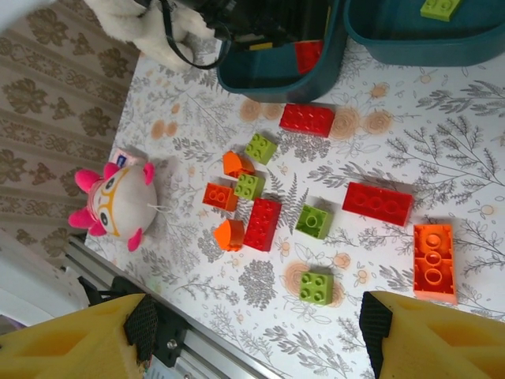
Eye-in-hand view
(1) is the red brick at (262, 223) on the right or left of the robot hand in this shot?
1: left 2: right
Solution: 2
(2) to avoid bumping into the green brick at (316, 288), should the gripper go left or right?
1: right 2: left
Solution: 2
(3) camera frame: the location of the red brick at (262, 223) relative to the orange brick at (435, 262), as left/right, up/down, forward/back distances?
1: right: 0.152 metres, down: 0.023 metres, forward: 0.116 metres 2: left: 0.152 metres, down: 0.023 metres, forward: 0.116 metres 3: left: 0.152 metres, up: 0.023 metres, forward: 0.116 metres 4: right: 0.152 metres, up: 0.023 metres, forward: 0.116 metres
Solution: 3
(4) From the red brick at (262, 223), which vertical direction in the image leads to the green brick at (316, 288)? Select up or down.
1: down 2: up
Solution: 1
